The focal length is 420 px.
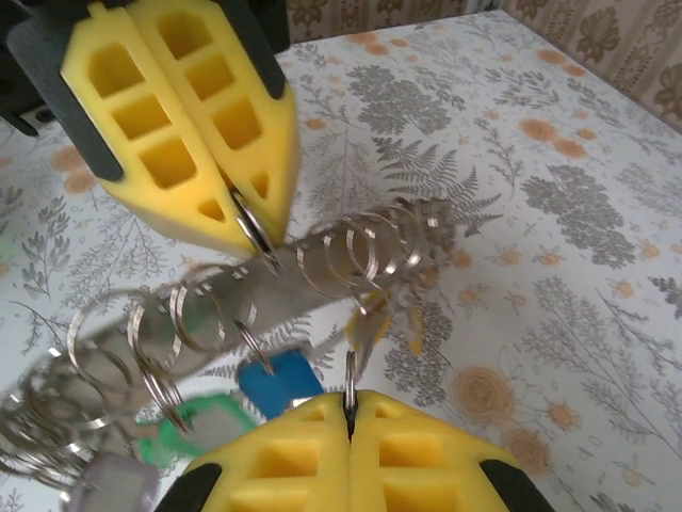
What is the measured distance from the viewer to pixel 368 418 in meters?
0.076

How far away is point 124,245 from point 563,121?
48.5 cm

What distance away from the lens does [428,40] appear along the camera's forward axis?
588 millimetres

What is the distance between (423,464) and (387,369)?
22.5 centimetres

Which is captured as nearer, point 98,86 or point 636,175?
point 98,86

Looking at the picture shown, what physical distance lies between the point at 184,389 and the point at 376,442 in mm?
246

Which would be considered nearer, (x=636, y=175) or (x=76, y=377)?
(x=76, y=377)

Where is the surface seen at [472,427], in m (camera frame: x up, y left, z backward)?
(-0.112, -0.084, -0.271)

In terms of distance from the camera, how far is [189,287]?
0.101 metres

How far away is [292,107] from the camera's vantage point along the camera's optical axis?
0.103 meters

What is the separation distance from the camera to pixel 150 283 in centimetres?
32.8

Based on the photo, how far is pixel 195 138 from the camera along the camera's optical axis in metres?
0.097

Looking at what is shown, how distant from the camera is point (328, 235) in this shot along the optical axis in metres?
0.113

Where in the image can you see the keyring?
[254,348]

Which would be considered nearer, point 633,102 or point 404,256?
point 404,256

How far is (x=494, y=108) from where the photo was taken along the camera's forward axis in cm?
49.2

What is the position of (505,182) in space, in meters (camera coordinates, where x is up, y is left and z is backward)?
(0.072, -0.161, -0.414)

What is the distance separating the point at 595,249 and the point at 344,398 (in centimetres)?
36.1
